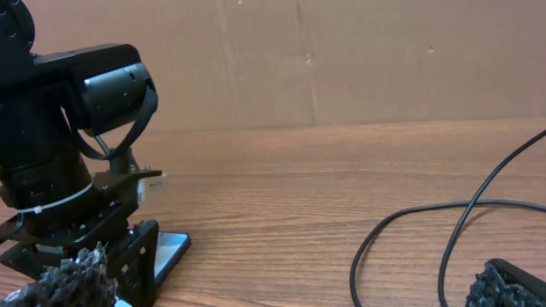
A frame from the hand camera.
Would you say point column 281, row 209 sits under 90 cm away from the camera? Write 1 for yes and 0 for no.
1
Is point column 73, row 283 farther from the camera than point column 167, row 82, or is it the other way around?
point column 167, row 82
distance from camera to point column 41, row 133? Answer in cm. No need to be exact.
28 cm
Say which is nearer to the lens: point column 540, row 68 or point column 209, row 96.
point column 540, row 68
